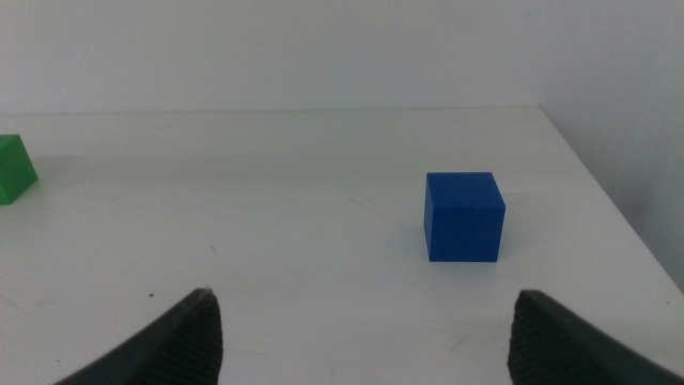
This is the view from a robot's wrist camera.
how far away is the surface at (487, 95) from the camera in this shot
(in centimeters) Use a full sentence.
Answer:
Along the camera's viewing axis, the surface at (487, 95) is 61.6 centimeters out.
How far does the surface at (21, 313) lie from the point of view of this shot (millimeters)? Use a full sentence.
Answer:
Seen from the camera, the surface at (21, 313) lies at a depth of 343 millimeters.
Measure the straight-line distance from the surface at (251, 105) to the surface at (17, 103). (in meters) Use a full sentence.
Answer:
The distance of the surface at (251, 105) from the surface at (17, 103) is about 0.317 meters.
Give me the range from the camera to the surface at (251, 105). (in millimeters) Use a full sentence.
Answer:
Along the camera's viewing axis, the surface at (251, 105) is 638 millimeters out.
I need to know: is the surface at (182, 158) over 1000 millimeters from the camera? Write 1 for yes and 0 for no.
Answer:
0
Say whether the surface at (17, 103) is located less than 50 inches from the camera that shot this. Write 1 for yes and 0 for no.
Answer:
1
